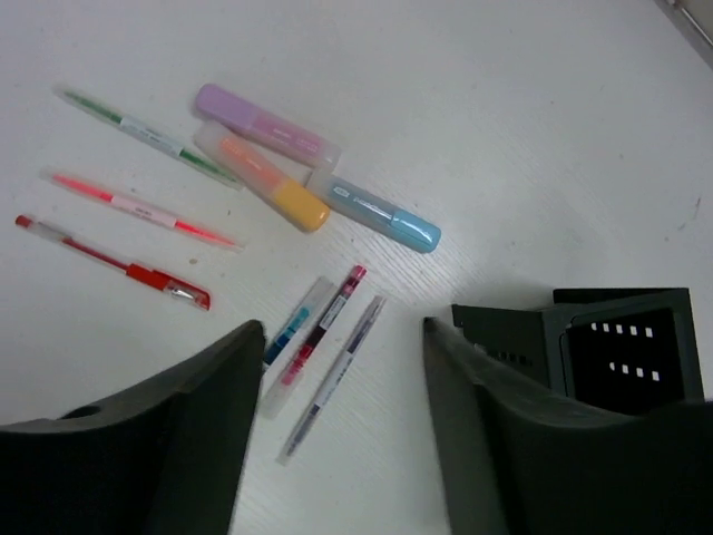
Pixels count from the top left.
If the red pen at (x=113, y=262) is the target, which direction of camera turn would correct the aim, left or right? Left
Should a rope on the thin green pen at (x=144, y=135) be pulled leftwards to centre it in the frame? No
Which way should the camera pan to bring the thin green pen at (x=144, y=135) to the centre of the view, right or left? Left
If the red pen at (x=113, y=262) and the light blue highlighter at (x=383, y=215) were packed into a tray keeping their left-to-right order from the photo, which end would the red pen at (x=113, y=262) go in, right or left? Left
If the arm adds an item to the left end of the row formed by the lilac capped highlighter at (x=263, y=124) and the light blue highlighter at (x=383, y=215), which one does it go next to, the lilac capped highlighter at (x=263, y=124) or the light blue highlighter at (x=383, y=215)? The lilac capped highlighter
